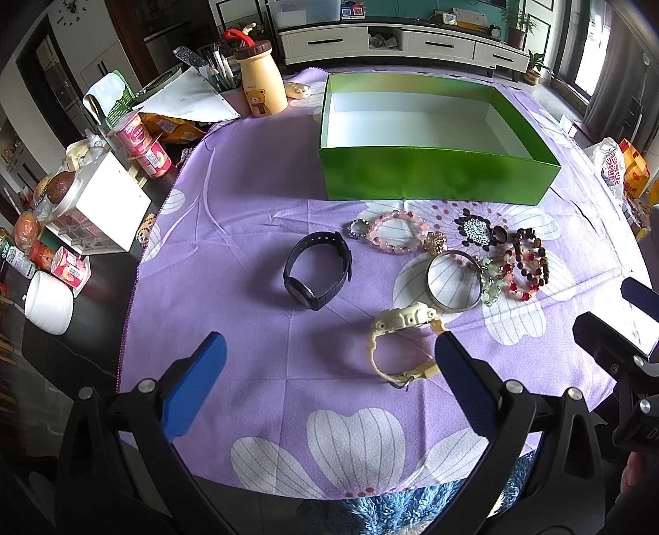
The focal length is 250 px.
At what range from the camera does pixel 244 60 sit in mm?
295

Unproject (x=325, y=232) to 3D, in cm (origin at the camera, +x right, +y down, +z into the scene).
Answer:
(-0.4, -2.7, 23.4)

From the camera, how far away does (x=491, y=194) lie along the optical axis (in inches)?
9.43

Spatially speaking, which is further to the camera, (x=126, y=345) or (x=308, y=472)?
(x=126, y=345)

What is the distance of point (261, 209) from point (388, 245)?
147 mm

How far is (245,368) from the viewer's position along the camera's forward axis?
0.647ft

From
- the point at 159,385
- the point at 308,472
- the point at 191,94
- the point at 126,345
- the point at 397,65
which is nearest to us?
the point at 159,385

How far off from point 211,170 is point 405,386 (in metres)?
0.37

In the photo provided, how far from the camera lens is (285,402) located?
0.18 metres

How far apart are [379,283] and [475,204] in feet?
0.50

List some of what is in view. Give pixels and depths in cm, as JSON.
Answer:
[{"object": "purple floral cloth", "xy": [231, 230], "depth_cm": 27.0}]

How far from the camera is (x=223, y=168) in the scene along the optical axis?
32.6 cm

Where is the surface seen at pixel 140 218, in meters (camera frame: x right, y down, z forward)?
(-0.293, -0.066, 0.309)

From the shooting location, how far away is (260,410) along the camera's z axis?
17.9 cm

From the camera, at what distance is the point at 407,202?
0.857ft

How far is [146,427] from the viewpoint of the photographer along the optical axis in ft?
0.14

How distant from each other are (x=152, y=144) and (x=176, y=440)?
0.42 meters

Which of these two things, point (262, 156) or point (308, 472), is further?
point (262, 156)
